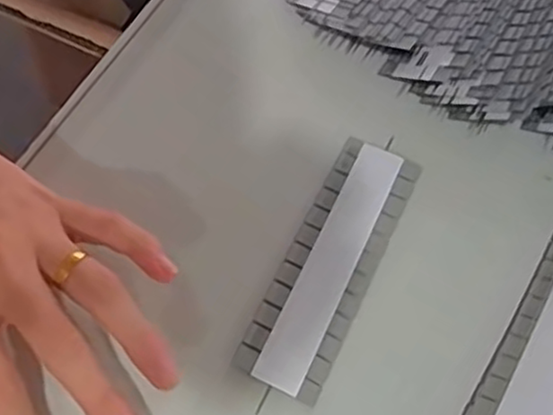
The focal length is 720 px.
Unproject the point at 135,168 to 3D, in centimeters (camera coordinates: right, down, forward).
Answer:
(-6.7, -1.9, 33.9)

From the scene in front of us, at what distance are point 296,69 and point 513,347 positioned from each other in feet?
0.555

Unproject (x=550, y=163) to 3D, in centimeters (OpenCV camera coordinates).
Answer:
(13.6, -2.2, 36.0)

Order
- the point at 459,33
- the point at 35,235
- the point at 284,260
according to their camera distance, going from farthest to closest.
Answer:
the point at 459,33, the point at 284,260, the point at 35,235

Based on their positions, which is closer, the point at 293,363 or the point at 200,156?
the point at 293,363

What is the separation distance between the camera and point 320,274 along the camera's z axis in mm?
319

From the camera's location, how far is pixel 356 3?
37.0 centimetres

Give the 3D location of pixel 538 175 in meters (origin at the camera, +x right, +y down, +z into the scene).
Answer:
(0.129, -0.016, 0.358)

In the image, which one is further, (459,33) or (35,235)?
(459,33)

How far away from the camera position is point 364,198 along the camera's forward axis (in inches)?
13.27

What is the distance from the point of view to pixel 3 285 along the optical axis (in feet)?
0.871

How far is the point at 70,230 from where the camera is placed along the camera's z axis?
0.290 meters

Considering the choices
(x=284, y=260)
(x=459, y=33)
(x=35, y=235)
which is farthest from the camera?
(x=459, y=33)

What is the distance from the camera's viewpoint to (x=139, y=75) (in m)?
0.367

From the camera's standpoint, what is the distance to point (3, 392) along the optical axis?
0.266 meters

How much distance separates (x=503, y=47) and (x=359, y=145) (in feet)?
0.282

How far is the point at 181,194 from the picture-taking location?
33.6 cm

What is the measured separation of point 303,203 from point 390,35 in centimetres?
9.9

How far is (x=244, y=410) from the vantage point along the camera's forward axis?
0.973ft

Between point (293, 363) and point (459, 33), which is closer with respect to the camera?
point (293, 363)

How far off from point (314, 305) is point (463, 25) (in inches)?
6.36

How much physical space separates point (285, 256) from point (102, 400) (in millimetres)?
101

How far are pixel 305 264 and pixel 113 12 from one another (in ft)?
1.861
